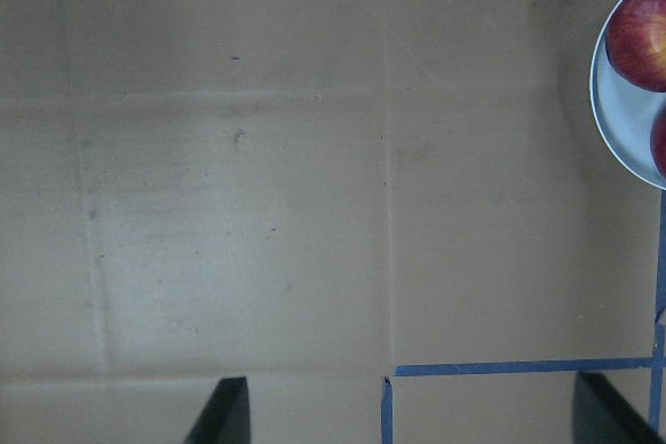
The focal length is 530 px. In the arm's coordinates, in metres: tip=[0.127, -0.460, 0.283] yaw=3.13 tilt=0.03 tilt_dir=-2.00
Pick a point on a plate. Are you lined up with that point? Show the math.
Plate: at (626, 109)
Spot straight below the gripper: (382, 240)
Offset right in the image ≈ 0.194 m
Offset up in the image ≈ 0.102 m
Image right, in the arm's axes = (cos(yaw), sin(yaw)) = (cos(3.13), sin(3.13)) = (-1.000, 0.012)
Image up, in the arm's axes = (-sin(yaw), cos(yaw)) = (-0.012, -1.000)
Move = offset right * image right + offset up * image up = 0.194 * (-1.000, 0.012) + 0.102 * (-0.012, -1.000) = (-0.195, -0.100) m
New position = tip + move = (0.127, -0.460) + (-0.195, -0.100) = (-0.068, -0.560) m
Length of the move = sqrt((-0.195)^2 + (-0.100)^2) = 0.219 m
Lined up (within 0.02 m)? 0.219 >= 0.02, so no
